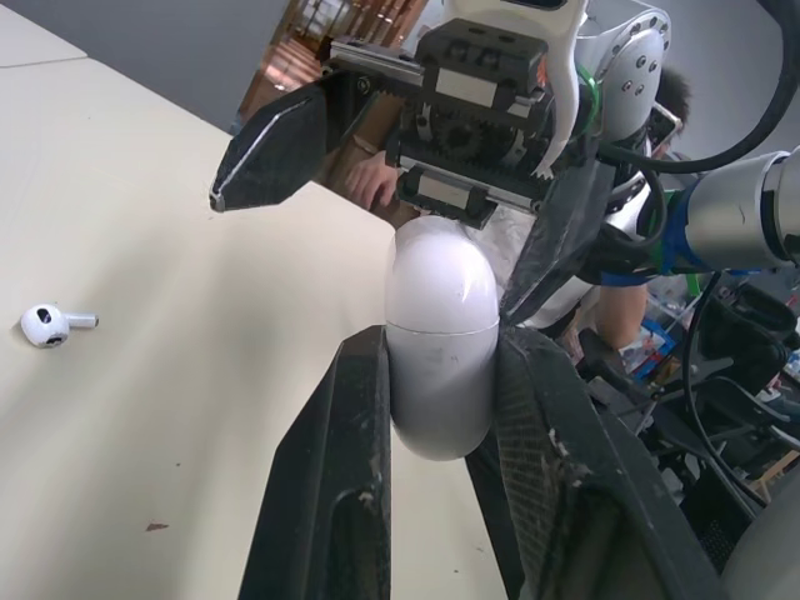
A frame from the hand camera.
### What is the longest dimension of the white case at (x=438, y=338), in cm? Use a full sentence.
The overall length of the white case at (x=438, y=338) works out to 4.5 cm.

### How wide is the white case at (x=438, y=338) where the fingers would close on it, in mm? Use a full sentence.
Side to side, the width of the white case at (x=438, y=338) is about 19 mm.

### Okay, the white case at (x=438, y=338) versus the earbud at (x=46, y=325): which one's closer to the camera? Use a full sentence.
Weighing the white case at (x=438, y=338) against the earbud at (x=46, y=325) for camera distance, the nearer is the white case.

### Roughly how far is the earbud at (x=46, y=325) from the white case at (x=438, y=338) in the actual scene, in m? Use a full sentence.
The Euclidean distance from the earbud at (x=46, y=325) to the white case at (x=438, y=338) measures 0.202 m.

